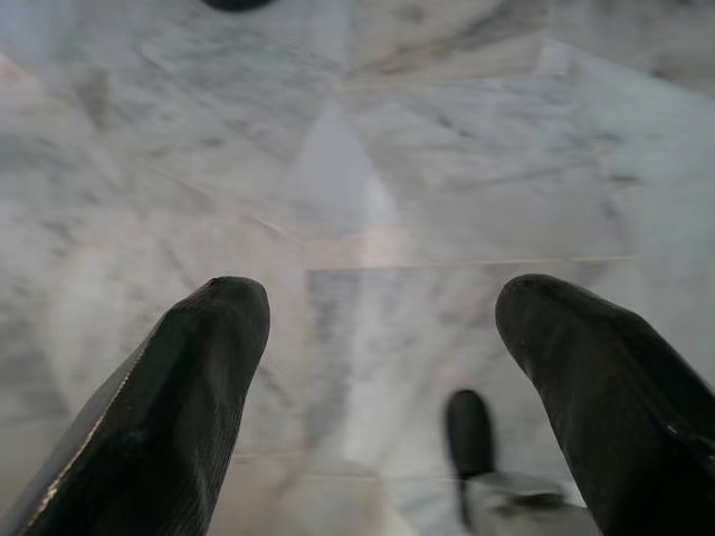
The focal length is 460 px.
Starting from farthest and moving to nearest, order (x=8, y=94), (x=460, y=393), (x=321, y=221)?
(x=8, y=94) → (x=321, y=221) → (x=460, y=393)

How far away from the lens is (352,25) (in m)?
0.883

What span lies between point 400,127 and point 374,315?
356 millimetres

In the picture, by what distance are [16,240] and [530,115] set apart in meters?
1.019

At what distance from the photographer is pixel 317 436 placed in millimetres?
693

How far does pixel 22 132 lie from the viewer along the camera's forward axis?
0.921 m

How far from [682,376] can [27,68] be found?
1.238 meters

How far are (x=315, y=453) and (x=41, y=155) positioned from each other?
2.614 feet

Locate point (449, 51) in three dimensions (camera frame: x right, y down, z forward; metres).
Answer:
(0.165, -0.409, 0.861)

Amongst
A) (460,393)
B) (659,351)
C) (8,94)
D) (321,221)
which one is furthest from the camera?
(8,94)

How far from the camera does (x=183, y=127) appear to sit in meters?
0.875

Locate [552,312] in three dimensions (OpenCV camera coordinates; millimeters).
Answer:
(35, 9, 84)

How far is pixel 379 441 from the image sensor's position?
0.679m

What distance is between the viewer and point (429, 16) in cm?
87.6

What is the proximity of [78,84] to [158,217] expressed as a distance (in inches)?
13.82

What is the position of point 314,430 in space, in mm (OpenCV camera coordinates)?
(-74, 252, 695)

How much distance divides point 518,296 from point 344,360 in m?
0.628

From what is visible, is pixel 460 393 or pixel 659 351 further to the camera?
pixel 460 393

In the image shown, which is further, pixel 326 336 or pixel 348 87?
pixel 348 87

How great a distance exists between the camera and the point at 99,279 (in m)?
0.849

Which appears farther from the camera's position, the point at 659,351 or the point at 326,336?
the point at 326,336

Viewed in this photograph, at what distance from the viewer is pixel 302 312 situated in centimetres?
73.6

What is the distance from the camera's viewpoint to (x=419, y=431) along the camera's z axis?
0.674 metres
